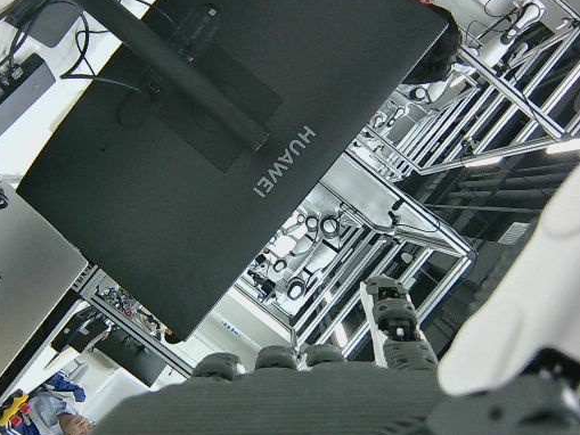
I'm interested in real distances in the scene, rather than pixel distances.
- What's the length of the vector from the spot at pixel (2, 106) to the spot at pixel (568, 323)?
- About 72.0 cm
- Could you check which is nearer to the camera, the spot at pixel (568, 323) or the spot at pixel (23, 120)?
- The spot at pixel (568, 323)
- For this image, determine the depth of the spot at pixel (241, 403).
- About 9.4 cm
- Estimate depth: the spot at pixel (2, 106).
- About 65.6 cm
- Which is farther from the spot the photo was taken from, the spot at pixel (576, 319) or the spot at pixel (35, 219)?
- The spot at pixel (35, 219)
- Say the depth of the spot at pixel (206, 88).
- About 59.8 cm
